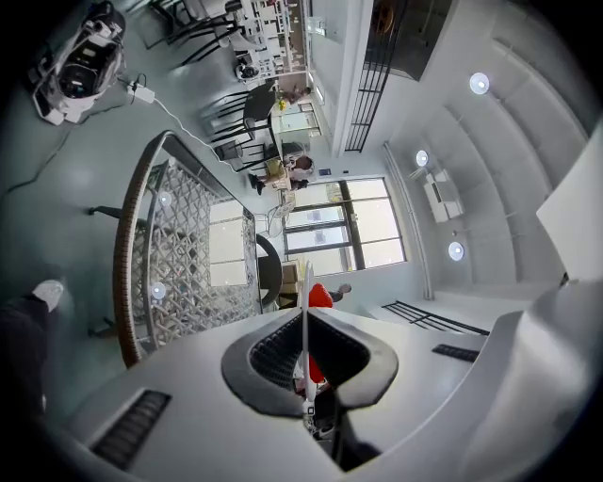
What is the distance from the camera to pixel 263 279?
1.058 meters

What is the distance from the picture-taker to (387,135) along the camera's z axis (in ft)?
13.076

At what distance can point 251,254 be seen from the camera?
0.665 meters

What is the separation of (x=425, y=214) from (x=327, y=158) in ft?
13.244

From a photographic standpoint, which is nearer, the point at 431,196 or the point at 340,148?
the point at 431,196

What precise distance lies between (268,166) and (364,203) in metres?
3.769

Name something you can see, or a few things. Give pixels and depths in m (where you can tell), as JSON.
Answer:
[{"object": "strawberry", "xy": [320, 296]}, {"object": "table", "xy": [187, 246], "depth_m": 0.294}, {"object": "plate", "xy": [306, 281]}]

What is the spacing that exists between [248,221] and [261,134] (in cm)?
371.0

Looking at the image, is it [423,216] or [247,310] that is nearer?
[247,310]

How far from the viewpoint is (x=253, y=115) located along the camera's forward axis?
3.840 feet

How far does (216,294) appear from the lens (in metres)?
0.374

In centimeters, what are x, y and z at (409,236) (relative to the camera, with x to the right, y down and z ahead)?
(366.9, -7.7, 423.7)

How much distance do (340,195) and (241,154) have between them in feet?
13.085

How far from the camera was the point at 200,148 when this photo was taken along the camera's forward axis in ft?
3.451

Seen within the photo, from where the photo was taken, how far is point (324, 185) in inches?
194.09

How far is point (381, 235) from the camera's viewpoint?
4.517m

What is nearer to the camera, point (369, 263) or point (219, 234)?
point (219, 234)

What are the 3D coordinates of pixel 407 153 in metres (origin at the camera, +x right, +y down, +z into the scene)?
(4.199, -3.427, 4.441)
